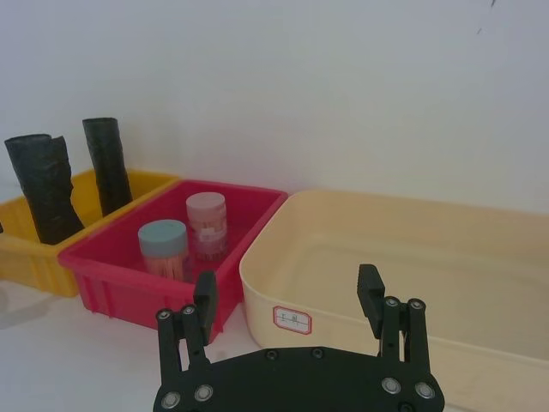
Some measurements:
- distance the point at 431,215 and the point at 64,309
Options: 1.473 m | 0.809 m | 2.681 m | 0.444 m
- 0.444 m
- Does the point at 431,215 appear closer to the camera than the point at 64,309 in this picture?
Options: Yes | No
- No
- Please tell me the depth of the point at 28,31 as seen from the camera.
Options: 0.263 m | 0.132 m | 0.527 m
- 0.527 m
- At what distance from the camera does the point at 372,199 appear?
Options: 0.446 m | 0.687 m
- 0.446 m
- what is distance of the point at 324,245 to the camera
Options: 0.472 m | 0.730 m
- 0.472 m
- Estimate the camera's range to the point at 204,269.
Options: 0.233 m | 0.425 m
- 0.425 m
